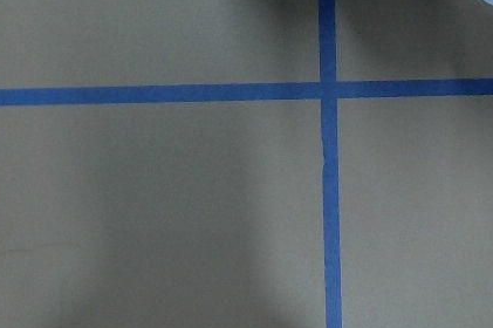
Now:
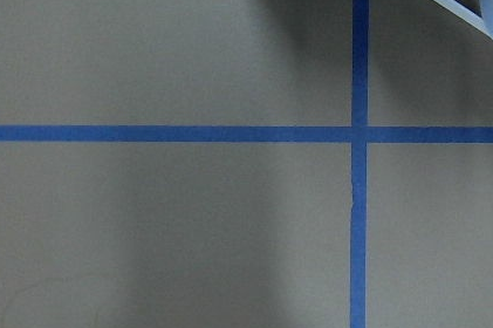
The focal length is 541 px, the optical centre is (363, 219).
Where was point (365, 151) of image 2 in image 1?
[336, 108]
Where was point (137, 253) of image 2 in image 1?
[102, 221]
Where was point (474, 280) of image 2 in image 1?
[452, 239]
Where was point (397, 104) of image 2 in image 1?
[367, 57]
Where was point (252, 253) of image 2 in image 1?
[221, 217]
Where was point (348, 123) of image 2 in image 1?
[316, 79]
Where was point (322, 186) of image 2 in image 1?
[292, 146]
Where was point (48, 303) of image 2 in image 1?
[12, 275]
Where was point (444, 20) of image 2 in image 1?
out of view
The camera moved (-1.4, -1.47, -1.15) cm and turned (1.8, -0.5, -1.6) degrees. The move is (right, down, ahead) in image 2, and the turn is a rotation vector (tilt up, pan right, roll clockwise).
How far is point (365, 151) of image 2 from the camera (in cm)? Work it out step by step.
Same point in image 1: (336, 108)
Lens distortion: small
Without the rotation = (336, 108) rotated by (-1.8, 0.5, 1.6) degrees = (344, 125)
Shift in y = 125 - 151 = -26 px
Pixels from centre = 125 - 219 = -94 px
Depth = (focal length × move down - pixels from centre × move ahead) / shift = (541 × (-1.47) - (-94) × (-1.15)) / (-26) = (-795.27 - 108.1) / (-26) = -903.37 / (-26) = 34.7 cm
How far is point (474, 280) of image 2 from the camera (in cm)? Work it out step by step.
Same point in image 1: (452, 239)
Lens distortion: small
Without the rotation = (452, 239) rotated by (-1.8, 0.5, 1.6) degrees = (456, 259)
Shift in y = 259 - 280 = -21 px
Pixels from centre = 259 - 219 = 40 px
Depth = (focal length × move down - pixels from centre × move ahead) / shift = (541 × (-1.47) - 40 × (-1.15)) / (-21) = (-795.27 - (-46)) / (-21) = -749.27 / (-21) = 35.7 cm
